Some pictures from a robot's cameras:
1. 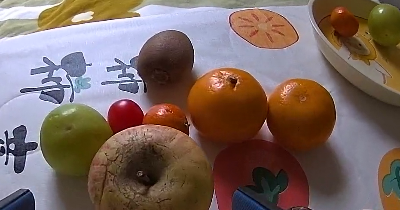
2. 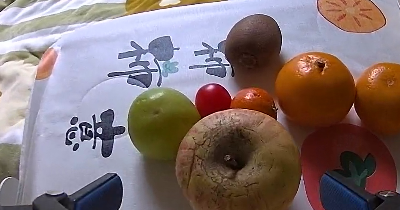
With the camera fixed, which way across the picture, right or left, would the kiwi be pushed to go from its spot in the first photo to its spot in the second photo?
right
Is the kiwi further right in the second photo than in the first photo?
yes
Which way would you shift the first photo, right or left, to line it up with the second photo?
right
